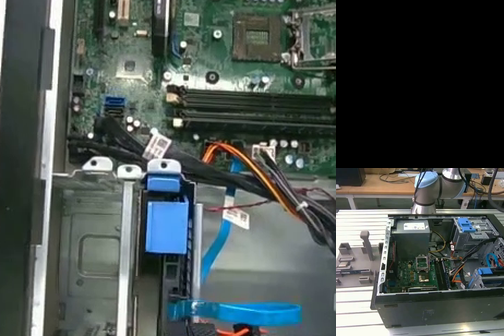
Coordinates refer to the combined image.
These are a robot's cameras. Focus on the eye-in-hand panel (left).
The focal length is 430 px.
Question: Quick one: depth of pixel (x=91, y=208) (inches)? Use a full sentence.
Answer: The depth of pixel (x=91, y=208) is 14.6 inches.

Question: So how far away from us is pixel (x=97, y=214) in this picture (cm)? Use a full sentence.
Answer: From the viewpoint of this photo, pixel (x=97, y=214) is 37.2 centimeters away.

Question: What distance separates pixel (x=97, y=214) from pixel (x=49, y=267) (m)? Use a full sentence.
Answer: The real-world distance between pixel (x=97, y=214) and pixel (x=49, y=267) is approximately 0.070 meters.

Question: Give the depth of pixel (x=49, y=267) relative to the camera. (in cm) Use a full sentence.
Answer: Looking through the camera, pixel (x=49, y=267) is about 31.7 centimeters away.

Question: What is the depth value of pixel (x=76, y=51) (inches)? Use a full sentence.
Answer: Pixel (x=76, y=51) is at a depth of 14.6 inches.

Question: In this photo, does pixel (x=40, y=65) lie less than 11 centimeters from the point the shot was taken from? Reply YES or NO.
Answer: NO.

